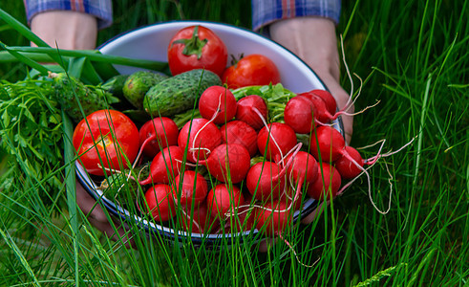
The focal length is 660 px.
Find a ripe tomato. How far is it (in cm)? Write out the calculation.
Pixel: (106, 141)
Edge pixels: (77, 153), (137, 128)
Span in pixels = sqrt((137 - 77)**2 + (153 - 128)**2) = 65 px
Real span ~ 6.7 cm
Distance = focal length * real span / span in pixels = 660 * 6.7 / 65 = 68.0 cm
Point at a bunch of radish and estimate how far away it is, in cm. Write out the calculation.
Pixel: (245, 163)
Edge pixels: (138, 180), (375, 159)
Span in pixels = sqrt((375 - 138)**2 + (180 - 159)**2) = 238 px
Real span ~ 23.8 cm
Distance = focal length * real span / span in pixels = 660 * 23.8 / 238 = 66.0 cm
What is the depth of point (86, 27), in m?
0.85
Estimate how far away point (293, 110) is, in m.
0.68
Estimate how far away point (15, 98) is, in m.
0.69
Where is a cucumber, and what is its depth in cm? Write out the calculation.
Pixel: (179, 92)
Edge pixels: (144, 108), (217, 75)
Span in pixels = sqrt((217 - 144)**2 + (108 - 75)**2) = 80 px
Real span ~ 8.7 cm
Distance = focal length * real span / span in pixels = 660 * 8.7 / 80 = 71.8 cm
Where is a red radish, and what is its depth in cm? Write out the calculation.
Pixel: (301, 173)
Edge pixels: (294, 206), (306, 152)
Span in pixels = sqrt((306 - 294)**2 + (206 - 152)**2) = 55 px
Real span ~ 5.3 cm
Distance = focal length * real span / span in pixels = 660 * 5.3 / 55 = 63.6 cm
